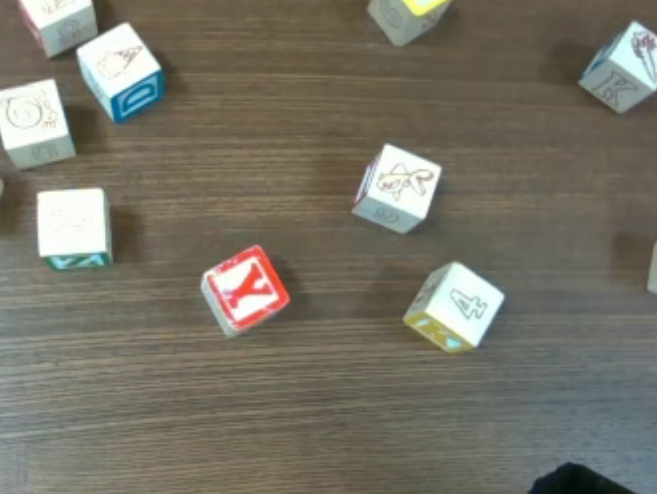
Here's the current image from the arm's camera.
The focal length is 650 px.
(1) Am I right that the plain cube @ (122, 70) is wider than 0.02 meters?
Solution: yes
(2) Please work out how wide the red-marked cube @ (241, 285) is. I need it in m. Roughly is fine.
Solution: 0.03 meters
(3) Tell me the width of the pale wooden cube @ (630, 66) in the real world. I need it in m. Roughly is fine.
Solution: 0.03 meters
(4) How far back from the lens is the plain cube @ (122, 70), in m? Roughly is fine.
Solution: 0.31 meters
